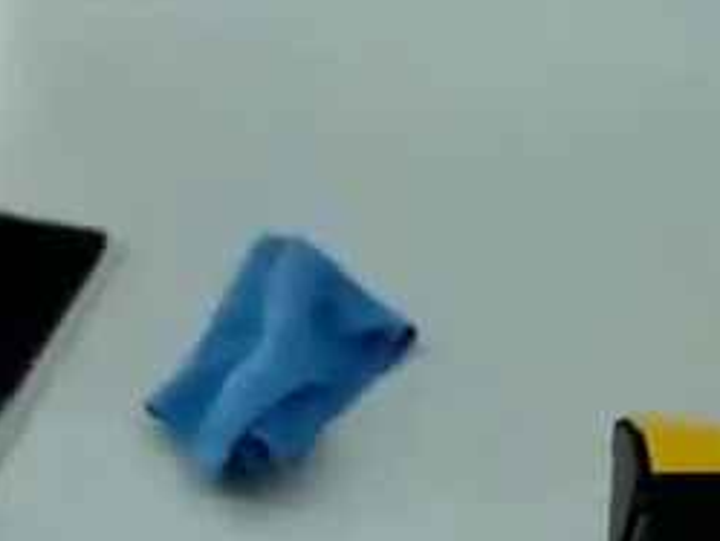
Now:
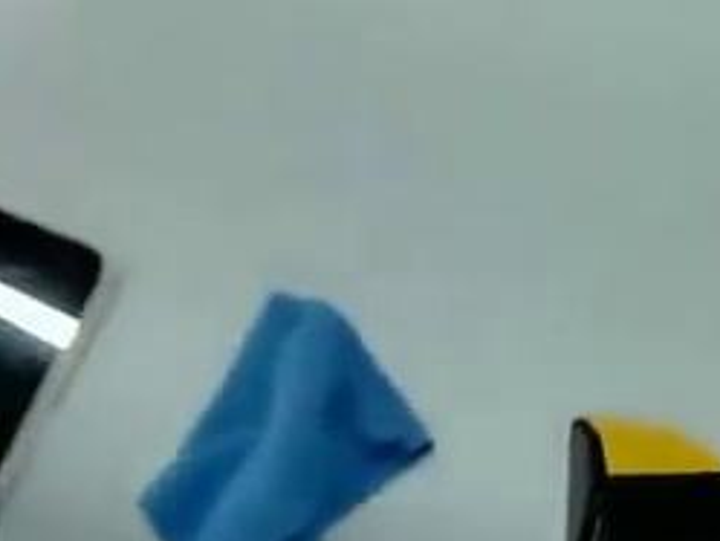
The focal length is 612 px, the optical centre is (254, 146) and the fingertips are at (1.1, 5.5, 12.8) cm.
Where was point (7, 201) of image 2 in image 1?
[12, 209]
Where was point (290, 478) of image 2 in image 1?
[287, 359]
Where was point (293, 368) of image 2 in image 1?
[282, 286]
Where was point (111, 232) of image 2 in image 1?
[111, 223]
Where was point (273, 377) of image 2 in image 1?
[264, 296]
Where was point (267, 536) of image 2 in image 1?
[270, 396]
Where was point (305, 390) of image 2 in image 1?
[294, 301]
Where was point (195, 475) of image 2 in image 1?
[199, 378]
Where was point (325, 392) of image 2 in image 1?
[311, 298]
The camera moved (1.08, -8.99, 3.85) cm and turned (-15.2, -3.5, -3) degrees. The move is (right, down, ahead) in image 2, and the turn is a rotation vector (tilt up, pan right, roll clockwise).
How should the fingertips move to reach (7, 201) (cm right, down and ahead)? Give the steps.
Same point in image 1: (12, 209)
Lens distortion: significant, but it mostly cancels in the depth
Without the rotation = (12, 209) rotated by (15.2, 3.5, 3) degrees = (53, 34)
Disparity in y = 34 - 201 = -167 px
Pixels from centre = 34 - 146 = -112 px
Depth = (focal length * move down - pixels from centre * move ahead) / disparity = (612 * (-8.99) - (-112) * 3.85) / (-167) = (-5501.88 - (-431.2)) / (-167) = -5070.68 / (-167) = 30.4 cm
Right of the camera ~ -13.1 cm
Down from the camera ~ 2.9 cm
Offset = (right, down, depth) - fingertips = (-13.1, 2.9, 30.4) - (1.1, 5.5, 12.8) = (-14.2, -2.6, 17.6) cm
Between the fingers? no
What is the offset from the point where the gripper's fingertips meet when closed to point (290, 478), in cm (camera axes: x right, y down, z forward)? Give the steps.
Same point in image 1: (287, 359)
Lens distortion: too large to triangulate
Depth by eye ~ 18.0 cm
Right of the camera ~ 1.2 cm
Down from the camera ~ 11.0 cm
Offset = (right, down, depth) - fingertips = (1.2, 11.0, 18.0) - (1.1, 5.5, 12.8) = (0.1, 5.5, 5.2) cm
Between the fingers? no
